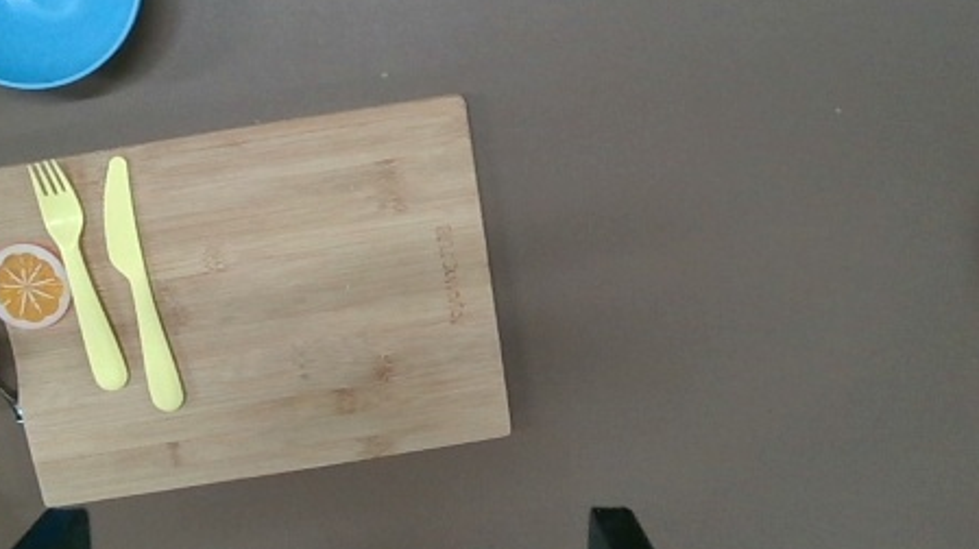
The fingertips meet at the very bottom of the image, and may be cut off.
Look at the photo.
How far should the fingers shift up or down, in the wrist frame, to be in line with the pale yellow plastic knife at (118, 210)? Up 1.0 in
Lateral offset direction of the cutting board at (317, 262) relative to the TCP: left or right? Left
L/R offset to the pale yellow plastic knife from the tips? Left 6.7 in
